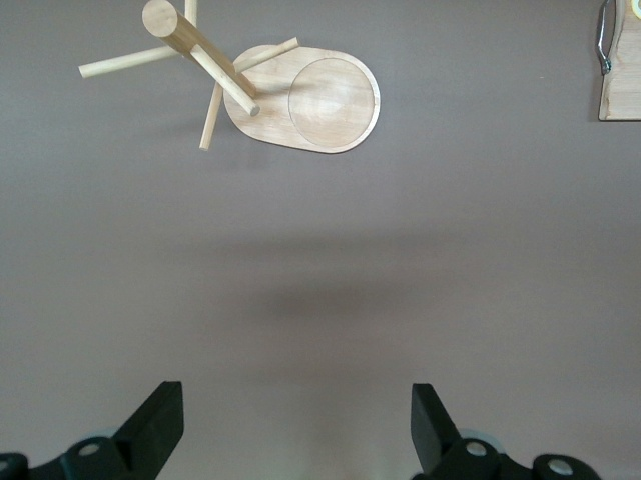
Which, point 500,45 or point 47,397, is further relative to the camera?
point 47,397

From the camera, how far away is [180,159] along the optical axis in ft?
1.865

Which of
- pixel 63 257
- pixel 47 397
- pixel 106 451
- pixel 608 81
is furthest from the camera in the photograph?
pixel 47 397

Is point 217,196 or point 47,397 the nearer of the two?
point 217,196

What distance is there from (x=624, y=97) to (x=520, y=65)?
0.146 meters

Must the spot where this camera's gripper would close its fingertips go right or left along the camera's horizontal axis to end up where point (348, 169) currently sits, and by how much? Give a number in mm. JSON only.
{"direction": "right", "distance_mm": 46}

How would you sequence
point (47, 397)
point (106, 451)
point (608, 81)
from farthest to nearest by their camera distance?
point (47, 397) → point (608, 81) → point (106, 451)

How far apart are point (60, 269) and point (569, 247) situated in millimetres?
790

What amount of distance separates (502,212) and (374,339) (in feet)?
0.911

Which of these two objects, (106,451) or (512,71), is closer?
(106,451)

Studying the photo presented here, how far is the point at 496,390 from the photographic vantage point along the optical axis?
0.640 metres

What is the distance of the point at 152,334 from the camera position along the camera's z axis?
630mm

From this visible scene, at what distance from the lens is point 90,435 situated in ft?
2.208

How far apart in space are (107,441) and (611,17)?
0.697 m

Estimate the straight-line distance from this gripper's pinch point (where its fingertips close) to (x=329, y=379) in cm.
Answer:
50.5

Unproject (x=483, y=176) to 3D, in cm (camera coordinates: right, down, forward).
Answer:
(23.4, -9.9, 56.6)

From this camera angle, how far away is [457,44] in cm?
52.8

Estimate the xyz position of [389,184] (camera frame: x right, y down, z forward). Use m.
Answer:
(0.096, -0.088, 0.571)

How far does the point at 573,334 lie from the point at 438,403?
612 mm

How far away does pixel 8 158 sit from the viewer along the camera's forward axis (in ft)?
1.872

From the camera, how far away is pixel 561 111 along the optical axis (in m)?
0.544

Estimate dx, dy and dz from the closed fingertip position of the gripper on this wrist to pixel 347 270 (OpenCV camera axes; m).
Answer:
(0.046, -0.022, 0.437)

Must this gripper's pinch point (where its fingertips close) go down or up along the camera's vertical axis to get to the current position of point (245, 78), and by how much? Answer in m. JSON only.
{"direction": "up", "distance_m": 0.281}

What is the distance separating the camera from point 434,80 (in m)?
0.539

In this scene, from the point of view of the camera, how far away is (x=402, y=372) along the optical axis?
2.088 ft

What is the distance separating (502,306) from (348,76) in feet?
1.375

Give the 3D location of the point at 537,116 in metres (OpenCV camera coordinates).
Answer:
(0.303, -0.182, 0.547)
